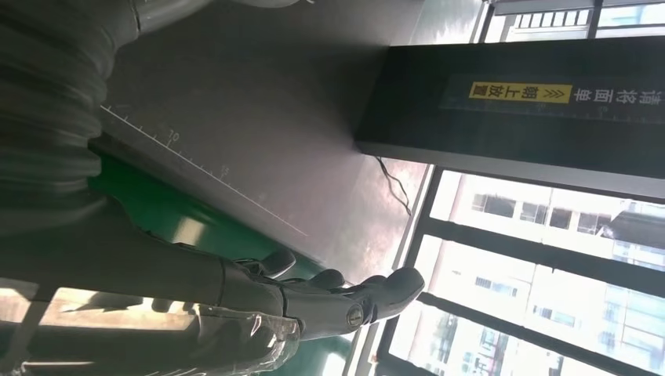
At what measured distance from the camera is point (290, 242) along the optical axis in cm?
32.3
